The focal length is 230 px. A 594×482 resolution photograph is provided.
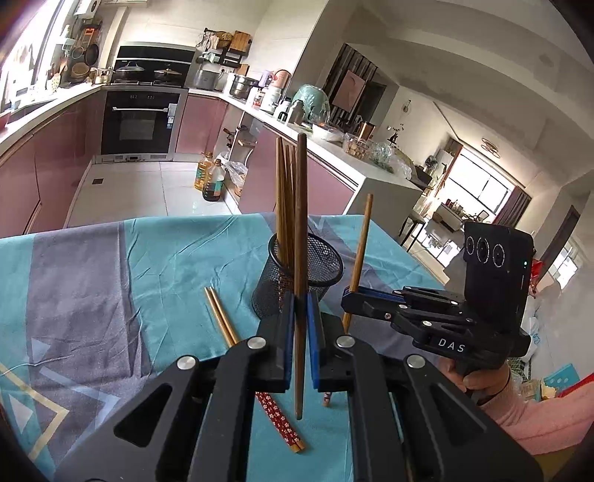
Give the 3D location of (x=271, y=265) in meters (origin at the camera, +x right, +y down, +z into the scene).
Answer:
(-0.030, 0.028, 0.246)

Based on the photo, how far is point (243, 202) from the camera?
158.3cm

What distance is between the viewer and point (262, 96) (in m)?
1.626

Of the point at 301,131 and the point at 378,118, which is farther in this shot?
the point at 378,118

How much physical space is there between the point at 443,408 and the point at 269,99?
195.5 centimetres

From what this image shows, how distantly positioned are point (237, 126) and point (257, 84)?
0.504m

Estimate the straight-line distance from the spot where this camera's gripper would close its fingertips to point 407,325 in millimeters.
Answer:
84

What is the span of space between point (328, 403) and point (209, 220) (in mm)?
326

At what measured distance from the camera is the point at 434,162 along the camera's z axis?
540.5 centimetres

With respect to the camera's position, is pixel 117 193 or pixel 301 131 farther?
pixel 117 193

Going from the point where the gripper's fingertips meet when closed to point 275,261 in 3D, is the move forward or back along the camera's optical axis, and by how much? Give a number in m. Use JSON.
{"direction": "forward", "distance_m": 0.094}

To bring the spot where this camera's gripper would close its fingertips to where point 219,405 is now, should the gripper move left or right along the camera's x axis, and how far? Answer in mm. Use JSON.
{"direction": "left", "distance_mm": 22}

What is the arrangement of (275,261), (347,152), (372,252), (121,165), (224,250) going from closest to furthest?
1. (275,261)
2. (224,250)
3. (372,252)
4. (347,152)
5. (121,165)

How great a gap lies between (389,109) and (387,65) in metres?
1.078

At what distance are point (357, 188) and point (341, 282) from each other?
513 millimetres

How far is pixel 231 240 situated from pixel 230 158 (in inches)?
62.38

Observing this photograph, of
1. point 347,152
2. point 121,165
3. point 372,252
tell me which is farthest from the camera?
point 121,165

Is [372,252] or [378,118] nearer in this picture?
[372,252]

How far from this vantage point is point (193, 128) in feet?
6.451

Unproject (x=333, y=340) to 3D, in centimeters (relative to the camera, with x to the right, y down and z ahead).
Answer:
(1.4, 4.0, 8.5)

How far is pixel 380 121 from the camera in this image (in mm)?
4124

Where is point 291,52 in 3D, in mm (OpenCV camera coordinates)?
(-61, -1605, 1465)

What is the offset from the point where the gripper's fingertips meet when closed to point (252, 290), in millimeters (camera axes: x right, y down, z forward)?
(-64, 34, 172)

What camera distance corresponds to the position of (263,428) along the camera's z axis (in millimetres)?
162

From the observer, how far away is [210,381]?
0.214 ft

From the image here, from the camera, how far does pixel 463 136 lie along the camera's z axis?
4586mm

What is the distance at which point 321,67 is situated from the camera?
1559mm
